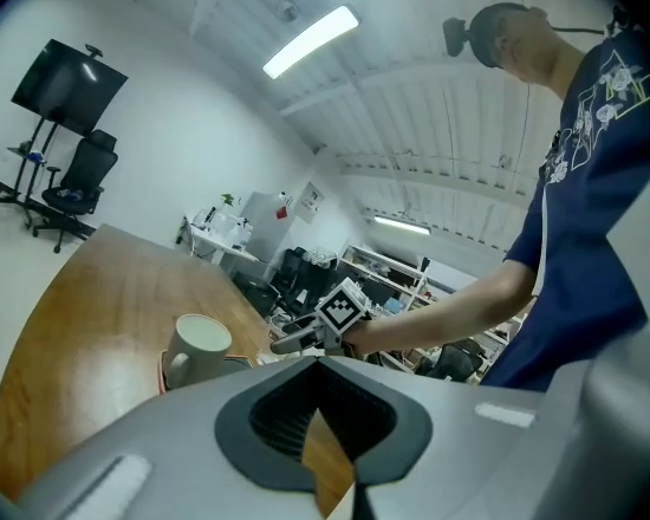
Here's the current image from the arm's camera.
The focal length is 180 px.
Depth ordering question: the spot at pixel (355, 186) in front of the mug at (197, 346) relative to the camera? No.
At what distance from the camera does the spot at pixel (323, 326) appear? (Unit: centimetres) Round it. 29 centimetres.
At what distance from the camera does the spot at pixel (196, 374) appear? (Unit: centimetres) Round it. 18 centimetres.
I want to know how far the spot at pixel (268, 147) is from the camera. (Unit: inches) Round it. 102 inches.
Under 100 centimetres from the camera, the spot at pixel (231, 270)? No.
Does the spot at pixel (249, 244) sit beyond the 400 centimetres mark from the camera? No.
